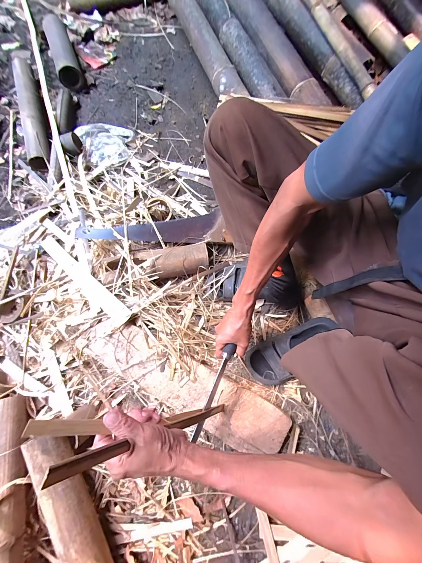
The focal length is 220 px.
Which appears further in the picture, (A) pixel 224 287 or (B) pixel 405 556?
(A) pixel 224 287

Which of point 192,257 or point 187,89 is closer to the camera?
point 192,257

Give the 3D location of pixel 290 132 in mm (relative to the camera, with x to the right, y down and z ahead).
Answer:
(134, -251, 353)

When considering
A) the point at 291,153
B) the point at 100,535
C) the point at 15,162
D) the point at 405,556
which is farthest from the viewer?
the point at 15,162

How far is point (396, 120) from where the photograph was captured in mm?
176

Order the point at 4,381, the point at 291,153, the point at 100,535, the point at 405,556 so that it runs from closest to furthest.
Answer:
the point at 405,556 → the point at 291,153 → the point at 100,535 → the point at 4,381

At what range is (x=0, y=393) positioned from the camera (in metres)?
0.566

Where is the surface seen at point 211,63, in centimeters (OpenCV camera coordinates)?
(0.5, -73.3, 70.4)

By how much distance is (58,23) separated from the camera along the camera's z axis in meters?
0.857

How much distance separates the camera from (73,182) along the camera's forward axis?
0.680m

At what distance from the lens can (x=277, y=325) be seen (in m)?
0.628

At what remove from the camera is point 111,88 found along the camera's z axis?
85.3 centimetres

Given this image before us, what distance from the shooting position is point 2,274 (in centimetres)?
64.5

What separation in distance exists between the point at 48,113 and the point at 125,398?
102.0 cm

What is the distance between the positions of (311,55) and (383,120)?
80.2 cm

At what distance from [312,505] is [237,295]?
0.303 meters

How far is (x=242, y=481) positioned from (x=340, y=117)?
2.609ft

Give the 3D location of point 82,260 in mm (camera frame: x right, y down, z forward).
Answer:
(-367, -64, 633)

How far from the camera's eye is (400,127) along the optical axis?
176mm

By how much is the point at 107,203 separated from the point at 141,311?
0.372 metres

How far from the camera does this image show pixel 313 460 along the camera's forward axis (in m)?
0.282

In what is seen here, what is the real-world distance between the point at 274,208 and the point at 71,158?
29.53 inches

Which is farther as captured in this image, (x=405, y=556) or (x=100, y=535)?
(x=100, y=535)
